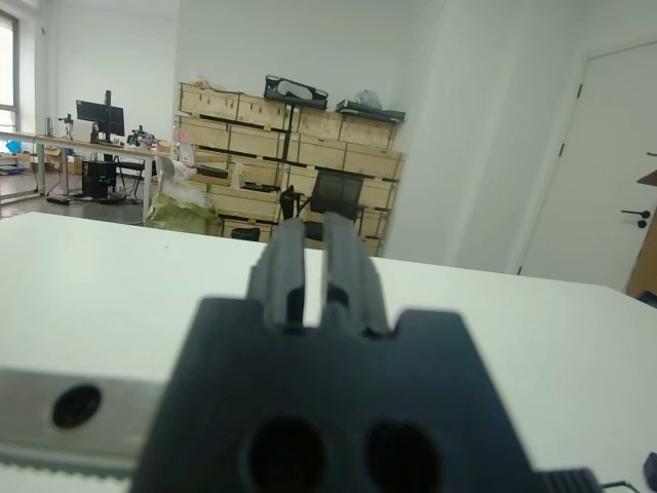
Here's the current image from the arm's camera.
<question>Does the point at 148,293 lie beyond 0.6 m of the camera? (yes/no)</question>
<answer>no</answer>
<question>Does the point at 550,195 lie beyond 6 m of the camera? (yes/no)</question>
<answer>no</answer>
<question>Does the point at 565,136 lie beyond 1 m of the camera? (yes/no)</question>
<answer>yes</answer>
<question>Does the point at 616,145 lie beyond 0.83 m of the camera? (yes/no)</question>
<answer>yes</answer>
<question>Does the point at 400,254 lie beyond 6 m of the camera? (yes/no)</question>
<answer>no</answer>
